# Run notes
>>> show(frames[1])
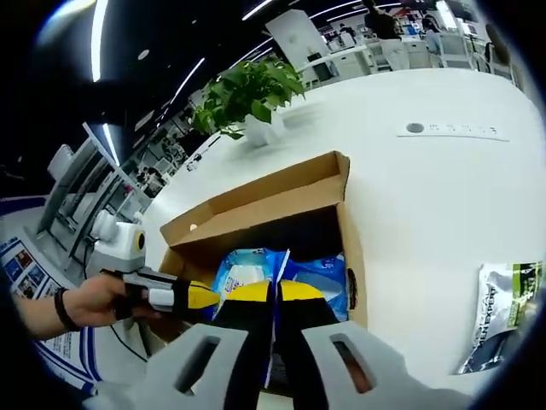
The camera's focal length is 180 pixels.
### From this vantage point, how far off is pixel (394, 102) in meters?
That's 0.356 metres.

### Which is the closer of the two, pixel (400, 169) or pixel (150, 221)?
Pixel (400, 169) is closer.

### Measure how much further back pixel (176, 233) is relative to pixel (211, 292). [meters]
Around 0.099 metres deeper.

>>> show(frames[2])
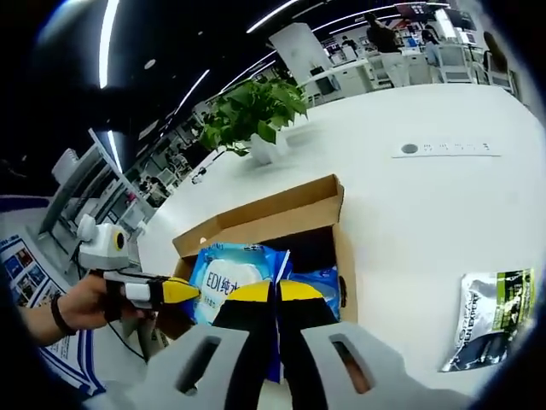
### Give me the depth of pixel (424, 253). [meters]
0.165 metres or so.

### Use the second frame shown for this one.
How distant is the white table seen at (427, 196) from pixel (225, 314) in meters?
It comes to 0.312 metres.

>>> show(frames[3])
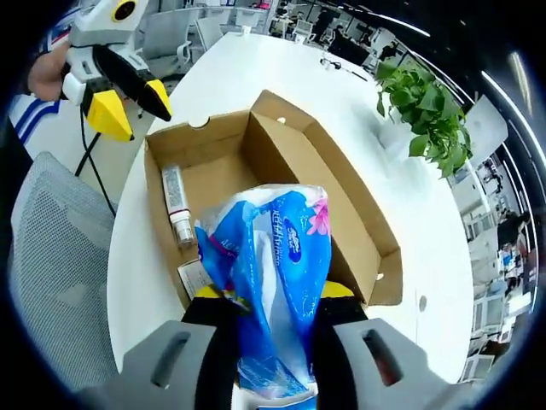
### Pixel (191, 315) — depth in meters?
Around 0.063 metres.

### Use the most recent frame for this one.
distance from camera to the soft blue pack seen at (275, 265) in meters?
It's about 0.073 metres away.

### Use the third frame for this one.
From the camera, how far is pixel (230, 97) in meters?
I'd estimate 0.388 metres.

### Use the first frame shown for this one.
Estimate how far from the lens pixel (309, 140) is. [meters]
Somewhere near 0.445 metres.

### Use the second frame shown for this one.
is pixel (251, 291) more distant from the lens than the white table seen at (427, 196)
no

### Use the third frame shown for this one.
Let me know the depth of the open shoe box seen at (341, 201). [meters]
Approximately 0.267 metres.

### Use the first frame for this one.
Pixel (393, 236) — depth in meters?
0.180 metres from the camera.

